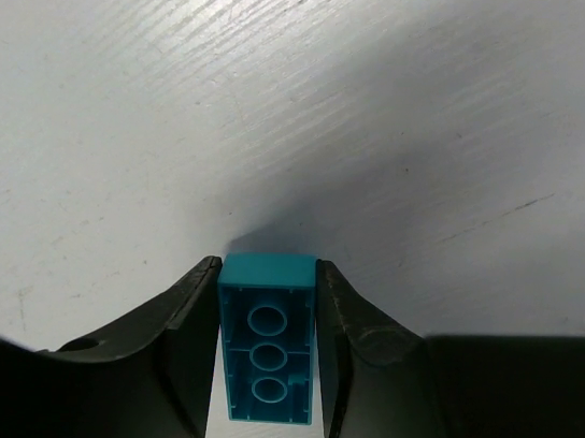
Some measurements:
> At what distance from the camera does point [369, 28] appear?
12 cm.
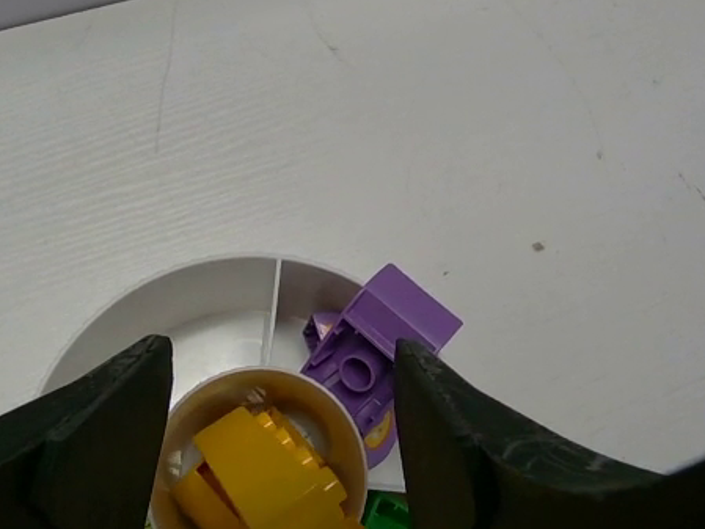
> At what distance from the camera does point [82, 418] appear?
9 cm.
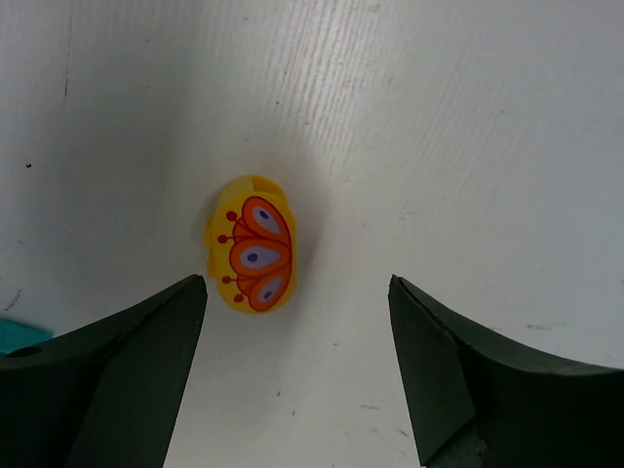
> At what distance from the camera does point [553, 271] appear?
26 cm.
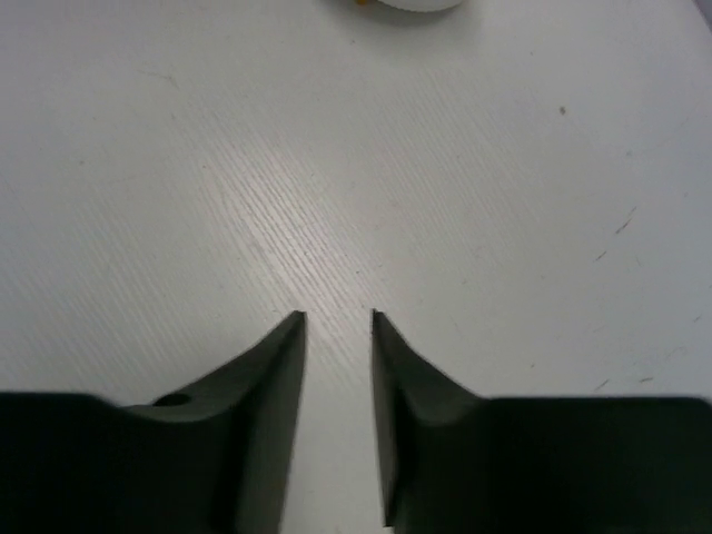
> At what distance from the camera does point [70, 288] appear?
26 cm.
